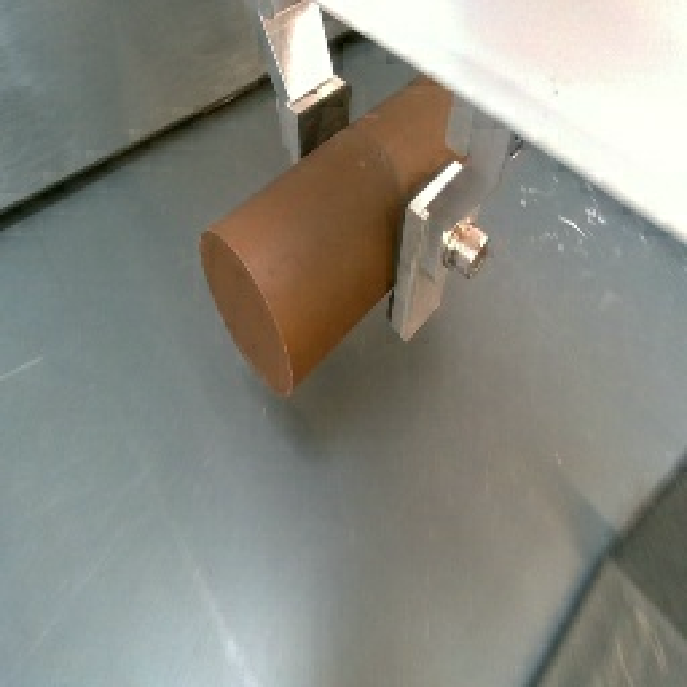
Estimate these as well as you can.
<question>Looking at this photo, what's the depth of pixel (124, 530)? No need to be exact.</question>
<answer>about 14 cm</answer>
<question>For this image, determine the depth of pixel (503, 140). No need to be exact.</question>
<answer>about 11 cm</answer>
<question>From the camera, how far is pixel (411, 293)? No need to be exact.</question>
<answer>about 13 cm</answer>
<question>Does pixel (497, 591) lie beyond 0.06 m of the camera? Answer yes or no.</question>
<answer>yes</answer>
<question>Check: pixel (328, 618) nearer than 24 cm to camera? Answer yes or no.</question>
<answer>yes</answer>
